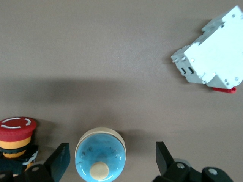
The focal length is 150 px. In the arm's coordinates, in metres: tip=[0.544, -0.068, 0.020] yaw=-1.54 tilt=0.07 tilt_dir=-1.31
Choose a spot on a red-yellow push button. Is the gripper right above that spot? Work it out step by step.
Red-yellow push button: at (15, 132)
Going straight down, the gripper lands at: (112, 144)
Gap right in the image: about -0.098 m
Gap up in the image: about 0.020 m
Image right, in the arm's axes = (cos(yaw), sin(yaw)) = (cos(-1.54), sin(-1.54)) = (0.031, -1.000)
Image up, in the arm's axes = (-sin(yaw), cos(yaw)) = (1.000, 0.031)
Move = gap right * image right + gap up * image up = -0.098 * (0.031, -1.000) + 0.020 * (1.000, 0.031) = (0.017, 0.099) m
Target = tip + move = (0.544, -0.068) + (0.017, 0.099) = (0.561, 0.031) m
Length of the move = sqrt(0.017^2 + 0.099^2) = 0.100 m
Lined up (within 0.02 m)? 0.100 >= 0.02, so no
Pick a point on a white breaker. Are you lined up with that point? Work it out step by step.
White breaker: at (210, 64)
Going straight down, the gripper lands at: (112, 144)
Gap right in the image: about 0.106 m
Gap up in the image: about 0.087 m
Image right, in the arm's axes = (cos(yaw), sin(yaw)) = (cos(-1.54), sin(-1.54)) = (0.031, -1.000)
Image up, in the arm's axes = (-sin(yaw), cos(yaw)) = (1.000, 0.031)
Move = gap right * image right + gap up * image up = 0.106 * (0.031, -1.000) + 0.087 * (1.000, 0.031) = (0.090, -0.103) m
Target = tip + move = (0.544, -0.068) + (0.090, -0.103) = (0.634, -0.171) m
Length of the move = sqrt(0.090^2 + (-0.103)^2) = 0.137 m
Lined up (within 0.02 m)? 0.137 >= 0.02, so no
